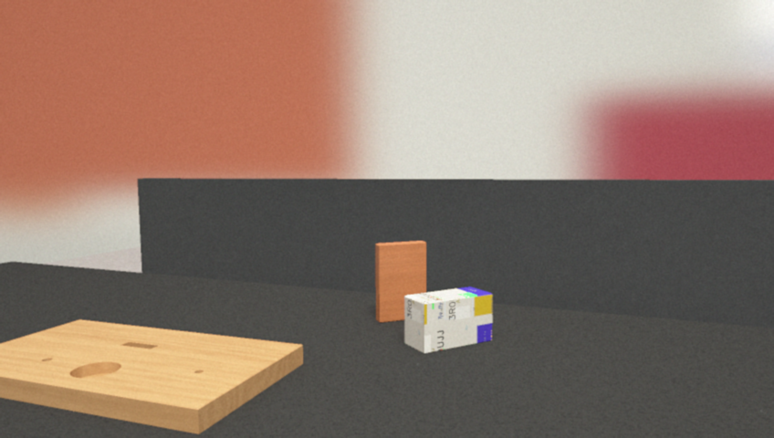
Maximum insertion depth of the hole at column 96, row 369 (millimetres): 7 millimeters
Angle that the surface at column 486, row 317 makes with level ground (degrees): 90 deg
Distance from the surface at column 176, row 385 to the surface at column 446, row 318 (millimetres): 184 millimeters
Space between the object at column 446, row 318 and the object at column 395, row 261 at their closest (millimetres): 53 millimeters
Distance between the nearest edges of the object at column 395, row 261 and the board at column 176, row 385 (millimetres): 109 millimeters
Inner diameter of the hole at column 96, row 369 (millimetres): 27 millimeters
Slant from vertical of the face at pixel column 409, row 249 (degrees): 0 deg
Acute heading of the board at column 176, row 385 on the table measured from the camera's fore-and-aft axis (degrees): 70 deg
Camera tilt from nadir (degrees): 85 deg
